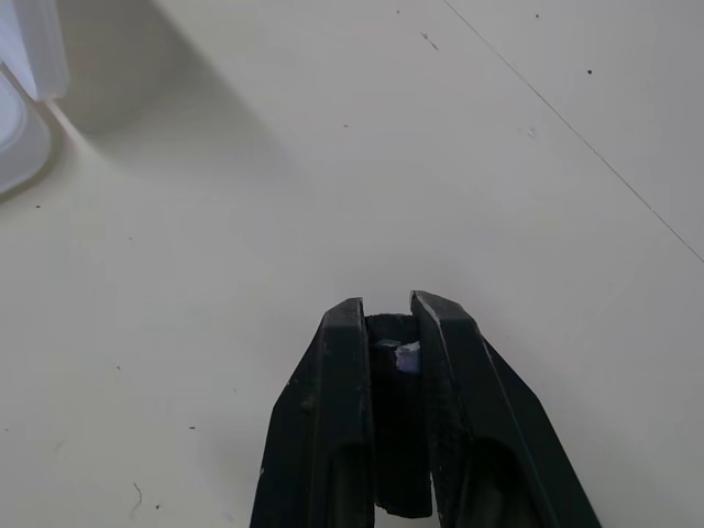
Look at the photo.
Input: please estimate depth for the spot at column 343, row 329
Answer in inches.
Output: That's 3.0 in.
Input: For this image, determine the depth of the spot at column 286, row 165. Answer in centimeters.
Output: Approximately 16.2 cm.
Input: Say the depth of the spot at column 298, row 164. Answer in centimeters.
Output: The camera is 16.3 cm from the spot at column 298, row 164.
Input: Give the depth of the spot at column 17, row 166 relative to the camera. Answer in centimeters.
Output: Its depth is about 14.5 cm.
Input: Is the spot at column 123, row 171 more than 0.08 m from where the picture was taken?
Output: yep
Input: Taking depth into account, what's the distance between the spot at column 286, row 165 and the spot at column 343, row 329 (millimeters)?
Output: Roughly 101 mm.
